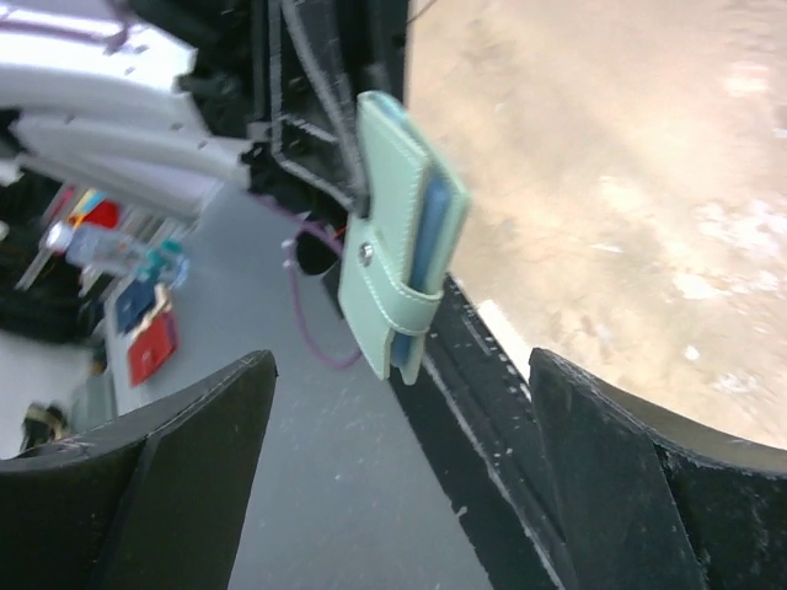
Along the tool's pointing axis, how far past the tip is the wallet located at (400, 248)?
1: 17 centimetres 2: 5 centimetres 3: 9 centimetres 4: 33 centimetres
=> 2
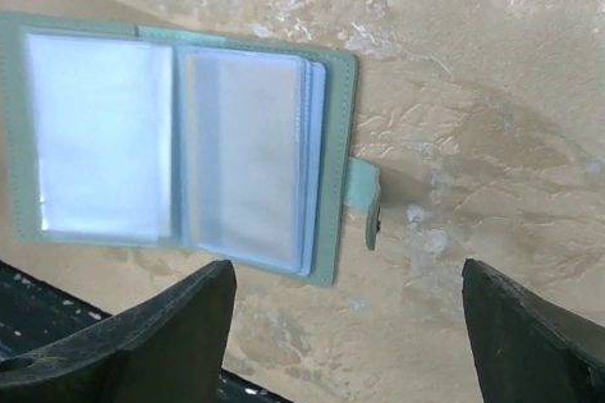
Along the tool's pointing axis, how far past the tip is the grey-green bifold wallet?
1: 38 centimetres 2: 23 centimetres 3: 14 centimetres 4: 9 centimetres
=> 4
